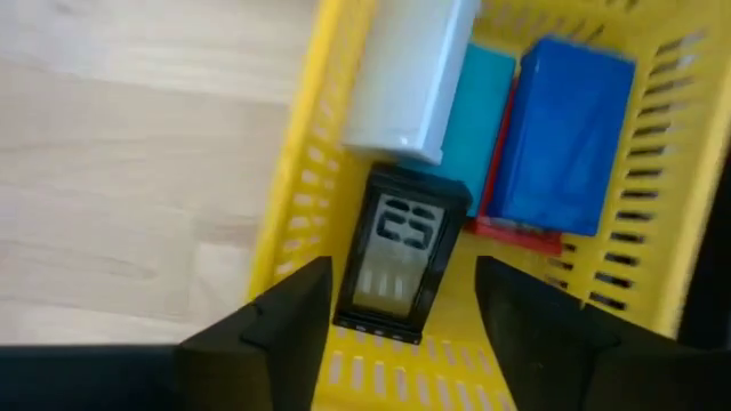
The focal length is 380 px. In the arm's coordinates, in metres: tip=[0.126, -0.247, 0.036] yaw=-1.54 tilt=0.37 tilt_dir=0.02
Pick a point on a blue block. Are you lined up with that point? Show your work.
Blue block: pixel (575, 83)
Where the gripper would land: (400, 266)
Offset right in the image: about 0.058 m
Offset up in the image: about 0.060 m
Image right, in the arm's axes = (cos(yaw), sin(yaw)) = (cos(-1.54), sin(-1.54)) = (0.031, -1.000)
Image up, in the arm's axes = (-sin(yaw), cos(yaw)) = (1.000, 0.031)
Move = offset right * image right + offset up * image up = 0.058 * (0.031, -1.000) + 0.060 * (1.000, 0.031) = (0.062, -0.056) m
New position = tip + move = (0.126, -0.247) + (0.062, -0.056) = (0.188, -0.303) m
Distance to move = sqrt(0.062^2 + (-0.056)^2) = 0.084 m
Lined up (within 0.02 m)? 0.084 >= 0.02, so no
